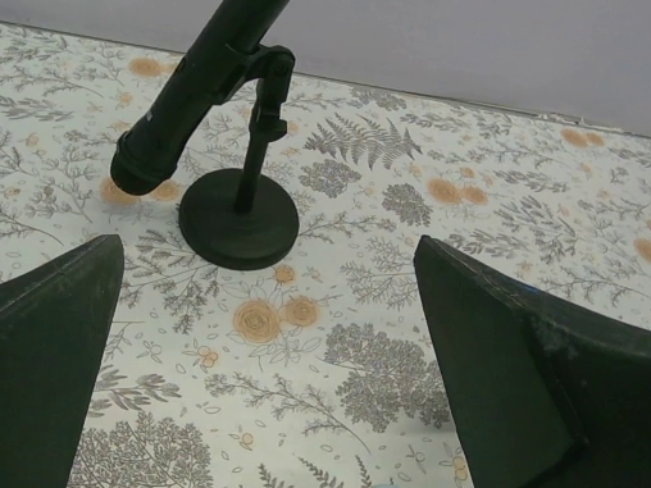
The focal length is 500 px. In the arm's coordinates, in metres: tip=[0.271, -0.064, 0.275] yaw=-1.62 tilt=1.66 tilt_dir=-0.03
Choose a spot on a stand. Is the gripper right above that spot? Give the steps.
Stand: at (237, 214)
Where the gripper would land: (176, 483)
Offset right in the picture ≈ 0.022 m
Offset up in the picture ≈ 0.218 m
Picture right, in the arm's axes = (cos(yaw), sin(yaw)) = (cos(-1.62), sin(-1.62)) = (-0.049, -0.999)
Picture up, in the arm's axes = (-sin(yaw), cos(yaw)) = (0.999, -0.049)
Move = offset right * picture right + offset up * picture up = 0.022 * (-0.049, -0.999) + 0.218 * (0.999, -0.049) = (0.217, -0.033) m
Goal = tip + move = (0.271, -0.064) + (0.217, -0.033) = (0.488, -0.097) m
Distance to move = sqrt(0.217^2 + (-0.033)^2) = 0.219 m
Lined up (within 0.02 m)? 0.219 >= 0.02, so no
